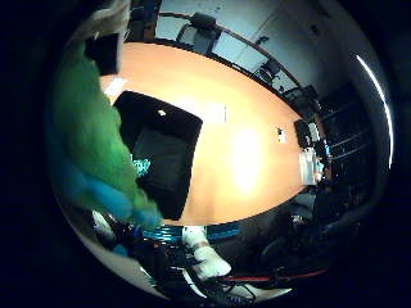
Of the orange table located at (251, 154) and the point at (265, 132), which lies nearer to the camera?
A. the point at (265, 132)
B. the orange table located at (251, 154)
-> B
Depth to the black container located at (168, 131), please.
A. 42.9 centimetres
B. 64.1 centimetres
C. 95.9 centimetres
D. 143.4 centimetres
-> A
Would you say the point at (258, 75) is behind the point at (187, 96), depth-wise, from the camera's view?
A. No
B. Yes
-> B
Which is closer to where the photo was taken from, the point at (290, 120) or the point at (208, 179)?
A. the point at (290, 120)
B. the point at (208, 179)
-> B
